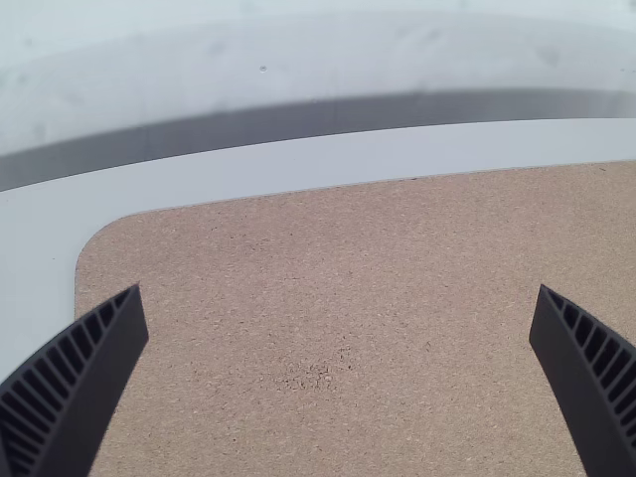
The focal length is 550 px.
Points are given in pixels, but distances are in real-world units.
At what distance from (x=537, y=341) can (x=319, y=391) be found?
0.533 ft

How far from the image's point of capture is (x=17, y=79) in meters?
0.517

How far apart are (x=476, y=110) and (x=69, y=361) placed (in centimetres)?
75.1

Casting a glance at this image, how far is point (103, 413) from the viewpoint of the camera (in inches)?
3.84

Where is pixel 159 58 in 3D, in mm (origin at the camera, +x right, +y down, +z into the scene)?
(-211, -219, 567)

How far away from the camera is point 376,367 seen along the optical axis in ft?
0.919

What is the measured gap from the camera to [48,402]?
8.3 centimetres

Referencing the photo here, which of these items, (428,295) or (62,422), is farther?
(428,295)

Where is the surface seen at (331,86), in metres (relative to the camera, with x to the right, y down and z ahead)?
(-0.014, -0.205, 0.674)

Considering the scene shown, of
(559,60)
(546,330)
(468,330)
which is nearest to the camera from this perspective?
(546,330)

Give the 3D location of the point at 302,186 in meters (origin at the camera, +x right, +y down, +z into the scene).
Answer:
(-0.025, -0.039, 0.345)

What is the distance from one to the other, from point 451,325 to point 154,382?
0.164 m

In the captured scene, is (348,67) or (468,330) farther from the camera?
(348,67)

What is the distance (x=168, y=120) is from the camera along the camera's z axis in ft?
2.135

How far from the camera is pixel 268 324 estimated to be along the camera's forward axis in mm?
288

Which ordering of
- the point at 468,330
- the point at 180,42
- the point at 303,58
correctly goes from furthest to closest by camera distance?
the point at 303,58, the point at 180,42, the point at 468,330

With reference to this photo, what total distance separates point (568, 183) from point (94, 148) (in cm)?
57.6

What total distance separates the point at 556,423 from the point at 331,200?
192 millimetres

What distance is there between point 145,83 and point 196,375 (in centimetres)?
44.8

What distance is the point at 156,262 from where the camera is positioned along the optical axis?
0.992 feet

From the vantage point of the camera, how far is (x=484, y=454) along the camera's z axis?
0.841 ft

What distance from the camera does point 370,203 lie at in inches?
13.41

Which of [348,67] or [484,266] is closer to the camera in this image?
[484,266]
